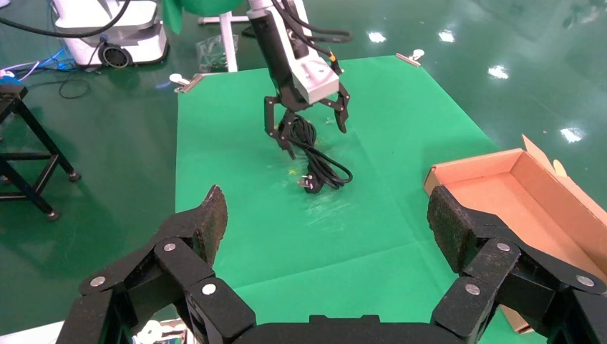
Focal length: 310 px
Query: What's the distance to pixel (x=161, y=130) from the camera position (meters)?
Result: 1.80
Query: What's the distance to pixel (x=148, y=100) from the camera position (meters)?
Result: 1.97
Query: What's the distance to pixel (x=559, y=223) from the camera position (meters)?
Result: 0.48
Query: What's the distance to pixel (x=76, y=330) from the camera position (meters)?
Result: 0.07
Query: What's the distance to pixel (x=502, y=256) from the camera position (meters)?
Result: 0.09
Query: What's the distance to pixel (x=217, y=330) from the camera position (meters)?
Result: 0.07
